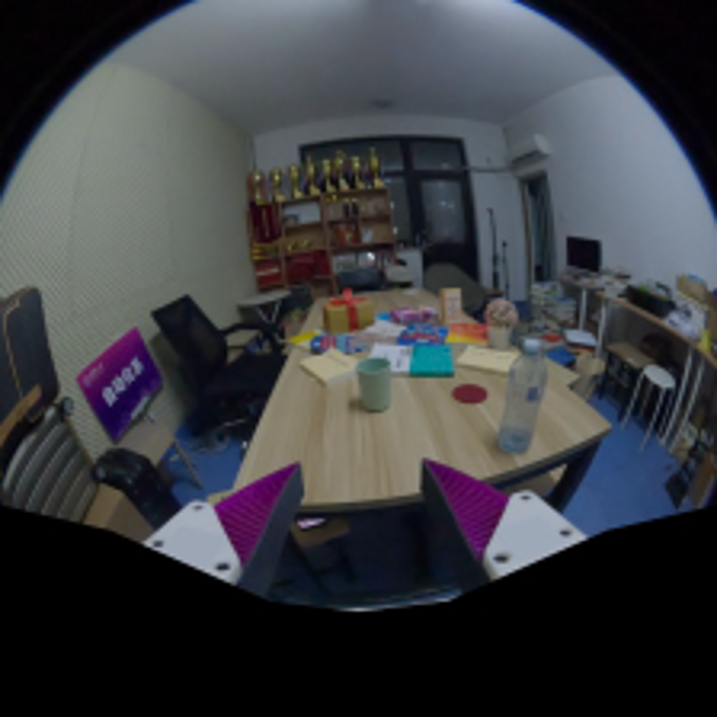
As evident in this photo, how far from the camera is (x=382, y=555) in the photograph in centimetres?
95.2

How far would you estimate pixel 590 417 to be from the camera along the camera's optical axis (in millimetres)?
468

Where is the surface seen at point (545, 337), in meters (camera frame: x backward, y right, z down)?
(-1.984, 1.569, -0.163)

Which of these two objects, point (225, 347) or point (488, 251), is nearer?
point (225, 347)

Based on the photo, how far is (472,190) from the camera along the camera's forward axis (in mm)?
3314

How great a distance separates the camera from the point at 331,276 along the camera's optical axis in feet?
11.472

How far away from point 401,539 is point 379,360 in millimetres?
869

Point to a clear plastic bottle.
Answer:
[516,401]

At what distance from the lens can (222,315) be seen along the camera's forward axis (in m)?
2.527

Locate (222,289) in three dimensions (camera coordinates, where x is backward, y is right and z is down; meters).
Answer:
(-2.526, -1.391, -0.679)

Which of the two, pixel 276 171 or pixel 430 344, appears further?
pixel 276 171

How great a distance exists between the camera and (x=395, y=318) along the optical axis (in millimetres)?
1199

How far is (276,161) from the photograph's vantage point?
10.023ft

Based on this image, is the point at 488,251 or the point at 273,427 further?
the point at 488,251

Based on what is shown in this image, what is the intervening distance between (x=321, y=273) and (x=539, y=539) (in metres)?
3.654

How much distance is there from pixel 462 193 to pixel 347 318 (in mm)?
3495

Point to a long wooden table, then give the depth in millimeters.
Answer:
(401,443), 534 millimeters

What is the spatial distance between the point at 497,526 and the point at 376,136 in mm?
4257

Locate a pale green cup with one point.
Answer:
(376,382)

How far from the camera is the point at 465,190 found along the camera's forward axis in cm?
334.4
